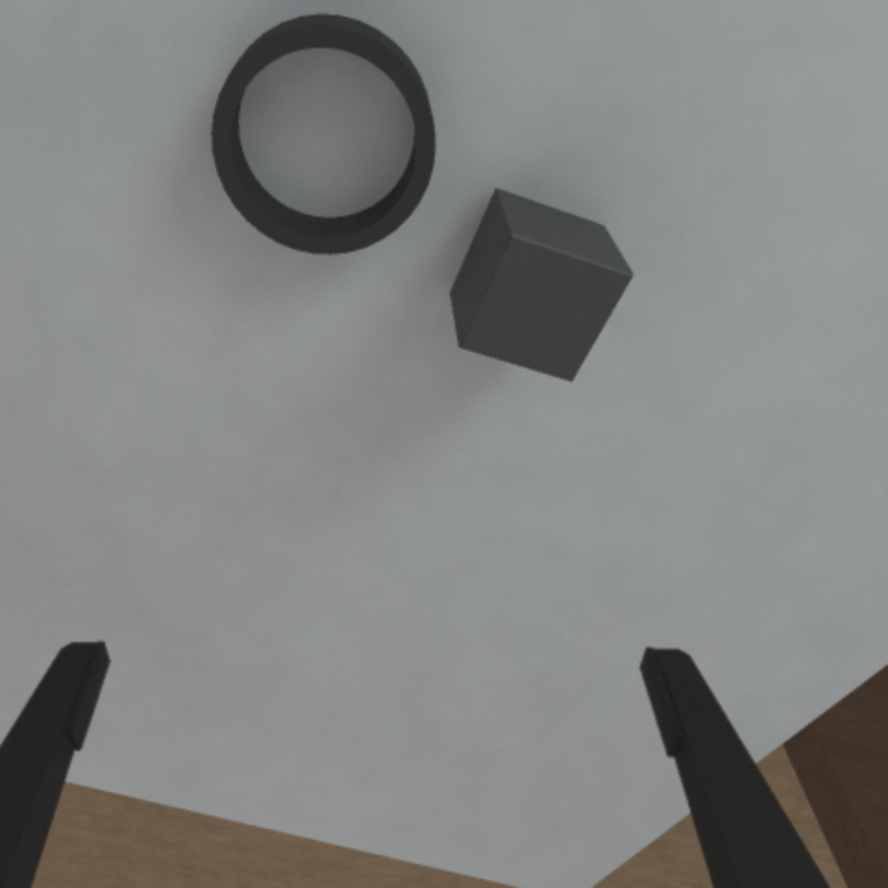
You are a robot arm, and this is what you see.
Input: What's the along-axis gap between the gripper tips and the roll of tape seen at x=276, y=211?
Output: 26.6 cm
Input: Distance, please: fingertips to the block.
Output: 23.9 cm
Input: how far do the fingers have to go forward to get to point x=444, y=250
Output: 27.9 cm
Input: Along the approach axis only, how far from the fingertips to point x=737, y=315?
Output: 28.0 cm
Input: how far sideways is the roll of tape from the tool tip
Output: 4.5 cm to the left
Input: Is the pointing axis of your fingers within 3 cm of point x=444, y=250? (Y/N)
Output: N
